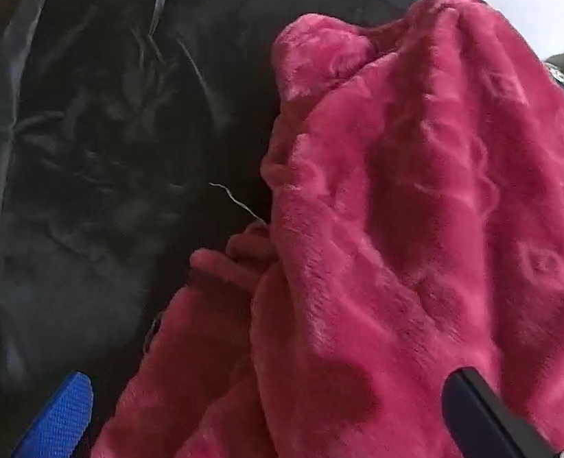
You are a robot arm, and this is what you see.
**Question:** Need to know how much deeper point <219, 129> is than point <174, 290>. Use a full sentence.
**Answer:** Seen from the camera, point <219, 129> lies further off than point <174, 290> by about 5.6 centimeters.

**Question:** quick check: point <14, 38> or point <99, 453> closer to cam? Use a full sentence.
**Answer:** Looking at point <14, 38> and point <99, 453>, the camera sits closer to point <99, 453>.

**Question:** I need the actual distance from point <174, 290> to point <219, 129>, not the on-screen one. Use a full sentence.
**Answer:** distance from point <174, 290> to point <219, 129> is roughly 12.0 centimeters

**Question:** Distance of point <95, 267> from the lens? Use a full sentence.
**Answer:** Relative to the camera, point <95, 267> sits at a depth of 22.8 centimeters.

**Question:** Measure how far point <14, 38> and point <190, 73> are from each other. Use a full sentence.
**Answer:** Measured in 3D, the distance from point <14, 38> to point <190, 73> is 16.2 centimeters.

